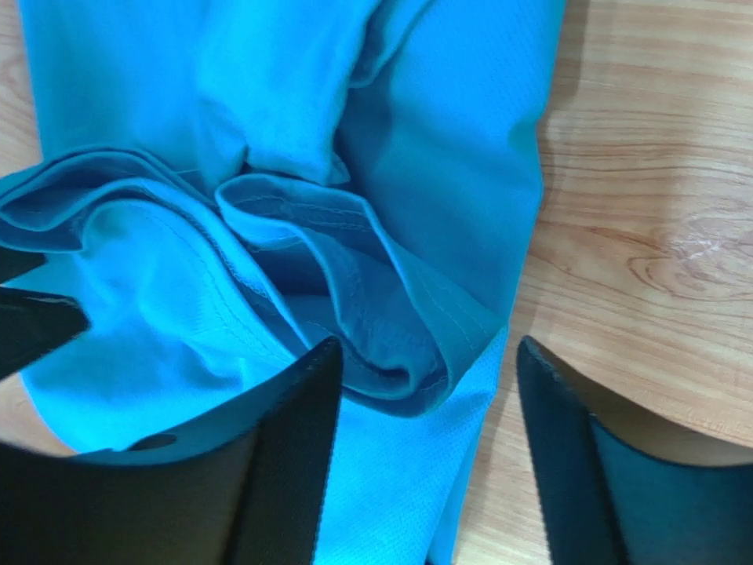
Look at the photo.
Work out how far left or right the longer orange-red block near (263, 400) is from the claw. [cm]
I can't answer that: there isn't a longer orange-red block in the photo.

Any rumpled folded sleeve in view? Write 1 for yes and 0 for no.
1

